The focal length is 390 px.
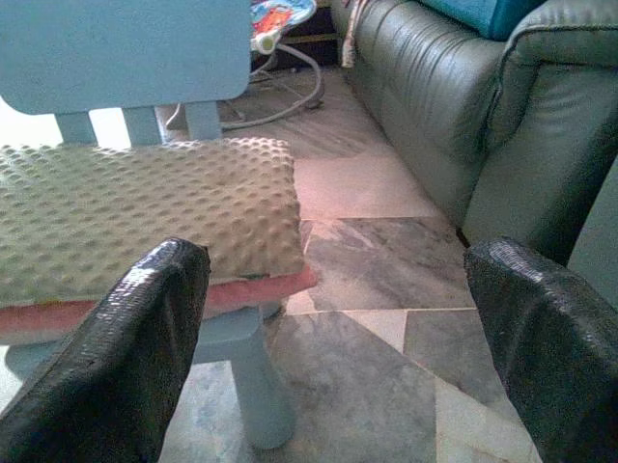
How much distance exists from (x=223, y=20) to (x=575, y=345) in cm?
56.4

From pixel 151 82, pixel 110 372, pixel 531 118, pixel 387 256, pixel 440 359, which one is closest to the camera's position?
pixel 110 372

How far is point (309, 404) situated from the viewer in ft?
2.295

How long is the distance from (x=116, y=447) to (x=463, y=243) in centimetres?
99.5

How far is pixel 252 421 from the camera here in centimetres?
60.7

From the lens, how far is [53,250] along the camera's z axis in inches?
15.75

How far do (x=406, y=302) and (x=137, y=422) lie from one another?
32.99 inches

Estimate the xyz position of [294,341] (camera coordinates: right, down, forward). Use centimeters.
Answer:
(-3.0, 22.9, 79.5)

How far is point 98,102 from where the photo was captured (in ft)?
1.800

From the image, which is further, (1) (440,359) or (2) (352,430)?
(1) (440,359)

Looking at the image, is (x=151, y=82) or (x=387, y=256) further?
(x=387, y=256)

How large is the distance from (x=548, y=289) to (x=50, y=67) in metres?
0.632

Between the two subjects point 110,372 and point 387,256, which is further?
point 387,256

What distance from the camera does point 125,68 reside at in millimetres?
531

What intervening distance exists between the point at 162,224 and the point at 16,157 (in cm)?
27.4

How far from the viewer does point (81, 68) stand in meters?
0.525

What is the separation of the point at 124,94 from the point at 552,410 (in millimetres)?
607

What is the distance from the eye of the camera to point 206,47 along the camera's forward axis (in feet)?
1.748

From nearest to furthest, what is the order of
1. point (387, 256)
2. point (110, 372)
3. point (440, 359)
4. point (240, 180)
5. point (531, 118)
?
point (110, 372), point (240, 180), point (531, 118), point (440, 359), point (387, 256)

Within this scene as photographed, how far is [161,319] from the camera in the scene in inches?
2.81

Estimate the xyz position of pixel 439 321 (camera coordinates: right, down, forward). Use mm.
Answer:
(273, 194, 821)

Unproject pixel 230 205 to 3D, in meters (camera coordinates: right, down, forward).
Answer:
(-0.086, -0.025, 0.431)

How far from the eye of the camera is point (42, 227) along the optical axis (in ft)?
1.377
